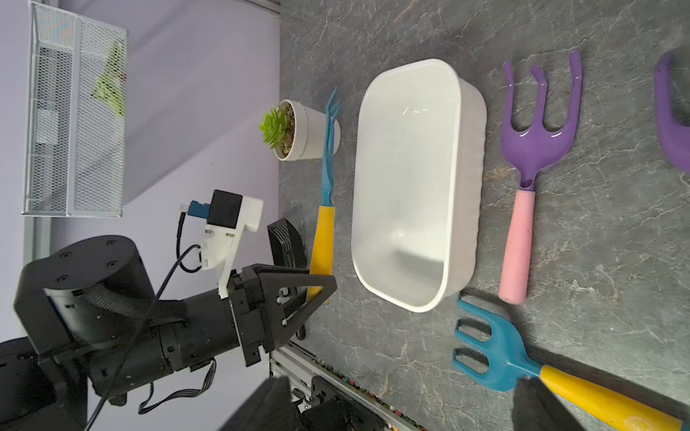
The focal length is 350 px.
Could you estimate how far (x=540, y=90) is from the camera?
0.990 ft

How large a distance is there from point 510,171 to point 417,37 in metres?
0.220

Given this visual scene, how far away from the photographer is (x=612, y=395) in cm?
24.7

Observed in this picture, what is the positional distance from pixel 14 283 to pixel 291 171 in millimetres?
452

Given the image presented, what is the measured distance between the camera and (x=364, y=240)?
45.4 cm

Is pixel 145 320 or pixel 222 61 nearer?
pixel 145 320

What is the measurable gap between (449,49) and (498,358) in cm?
32.7

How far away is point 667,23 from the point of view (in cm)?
22.4

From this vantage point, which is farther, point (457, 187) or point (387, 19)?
point (387, 19)

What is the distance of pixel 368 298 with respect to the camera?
0.534m

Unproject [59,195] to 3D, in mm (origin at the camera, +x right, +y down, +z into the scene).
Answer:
(-413, -29, 583)

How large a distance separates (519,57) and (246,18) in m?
0.661

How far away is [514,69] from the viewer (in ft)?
1.077

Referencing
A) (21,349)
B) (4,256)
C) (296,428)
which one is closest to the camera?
(21,349)

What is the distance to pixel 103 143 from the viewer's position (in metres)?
0.578

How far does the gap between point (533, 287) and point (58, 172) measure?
2.194 feet

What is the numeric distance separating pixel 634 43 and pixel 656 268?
16.8 centimetres

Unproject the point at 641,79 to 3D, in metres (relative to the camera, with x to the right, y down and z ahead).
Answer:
(0.235, -0.100, 0.238)

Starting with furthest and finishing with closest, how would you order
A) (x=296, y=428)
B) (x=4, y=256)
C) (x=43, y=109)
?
(x=4, y=256)
(x=43, y=109)
(x=296, y=428)

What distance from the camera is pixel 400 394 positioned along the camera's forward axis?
47.6 cm

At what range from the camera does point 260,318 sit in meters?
0.330

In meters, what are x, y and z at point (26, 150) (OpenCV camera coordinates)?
(-0.446, -0.087, 0.568)

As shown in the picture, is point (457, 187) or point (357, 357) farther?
point (357, 357)
